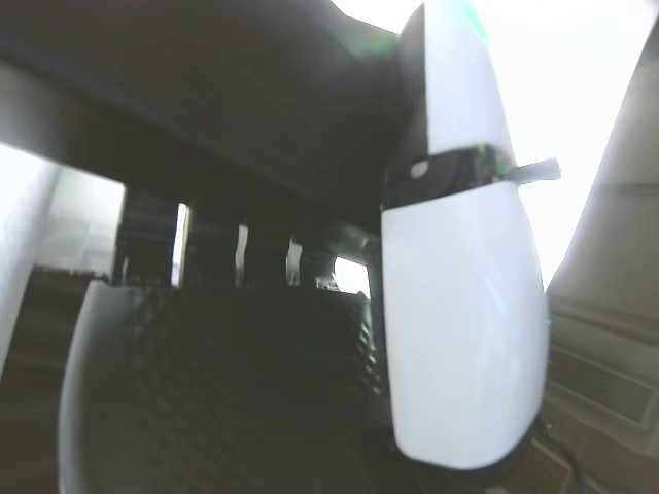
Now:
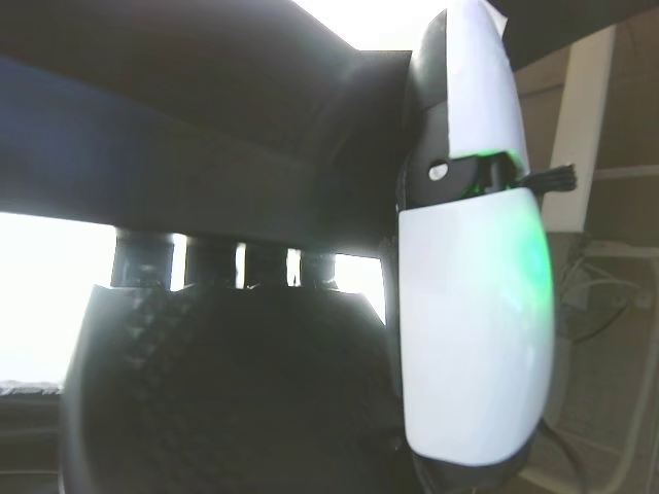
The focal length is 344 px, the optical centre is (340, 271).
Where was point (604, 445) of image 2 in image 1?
out of view
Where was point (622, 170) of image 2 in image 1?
out of view
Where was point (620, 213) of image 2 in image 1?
out of view
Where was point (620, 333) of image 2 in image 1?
out of view
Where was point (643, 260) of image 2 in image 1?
out of view
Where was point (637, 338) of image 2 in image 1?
out of view
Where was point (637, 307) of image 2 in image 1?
out of view
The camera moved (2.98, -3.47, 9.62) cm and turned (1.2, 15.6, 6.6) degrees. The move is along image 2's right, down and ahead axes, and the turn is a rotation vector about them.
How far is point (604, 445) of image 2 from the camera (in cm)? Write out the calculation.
Match in image 1: out of view, so can't triangulate
Depth ≈ 185.7 cm
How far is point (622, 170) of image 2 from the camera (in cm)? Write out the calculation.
Match in image 1: out of view, so can't triangulate
Depth ≈ 191.4 cm
